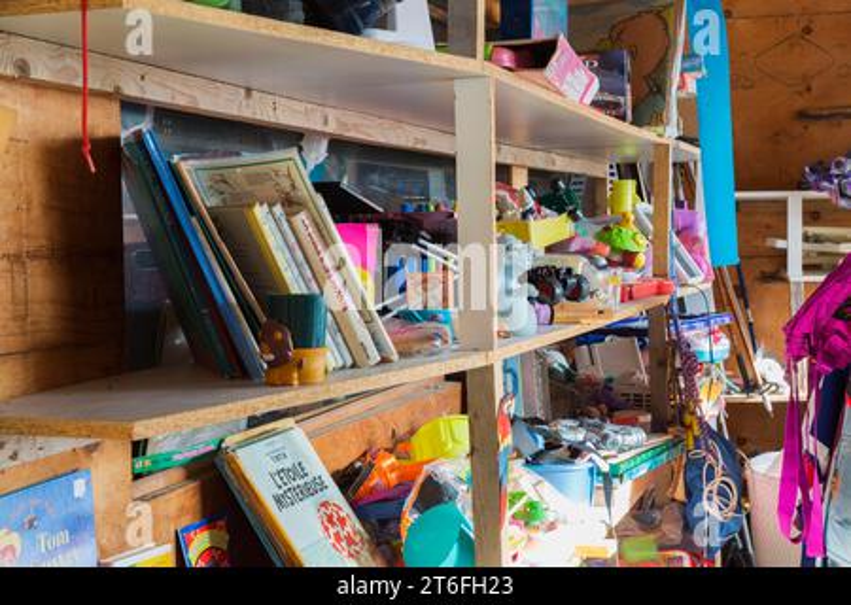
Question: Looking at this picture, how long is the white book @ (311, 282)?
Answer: 0.2 meters

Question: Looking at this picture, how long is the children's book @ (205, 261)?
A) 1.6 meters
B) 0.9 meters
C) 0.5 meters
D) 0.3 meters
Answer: D)

